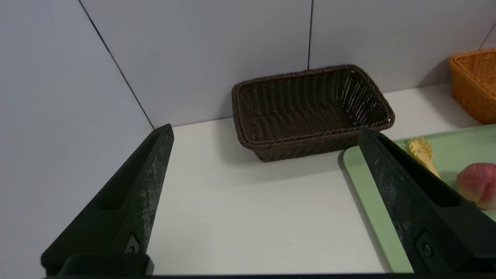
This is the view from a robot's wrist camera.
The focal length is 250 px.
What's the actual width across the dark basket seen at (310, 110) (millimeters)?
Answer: 191 millimeters
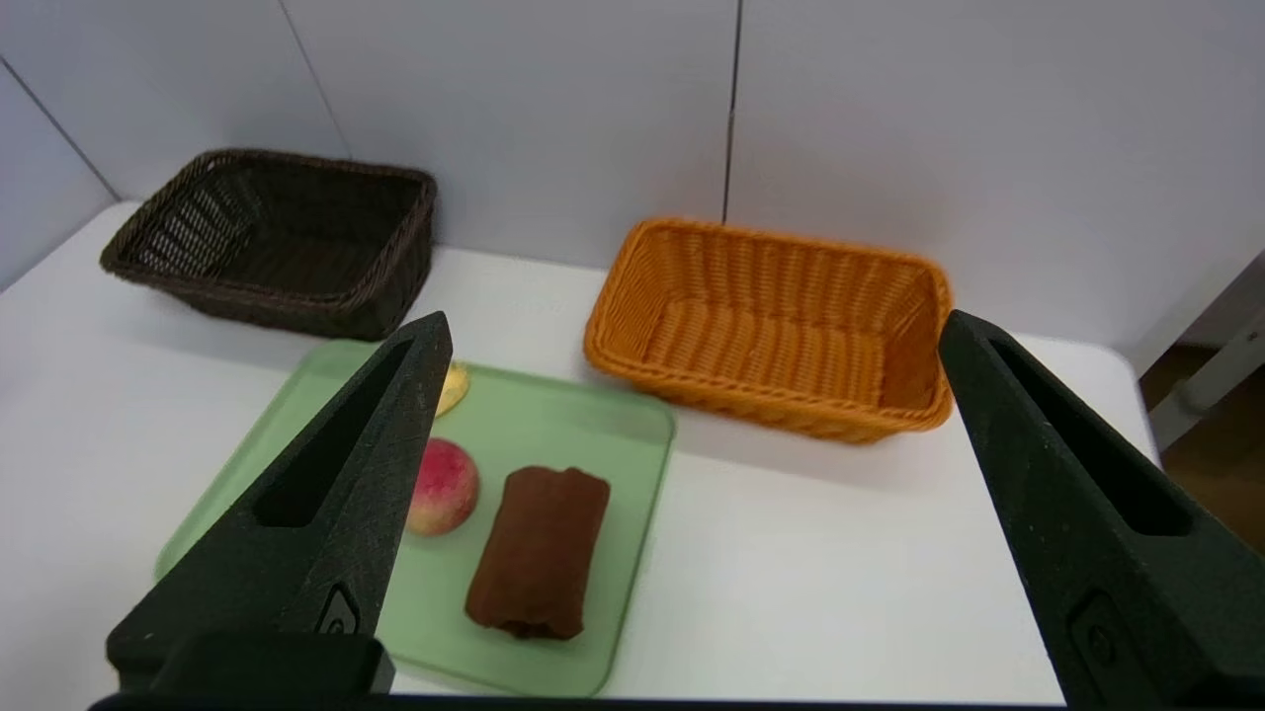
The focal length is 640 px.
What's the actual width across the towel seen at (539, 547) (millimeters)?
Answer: 75 millimeters
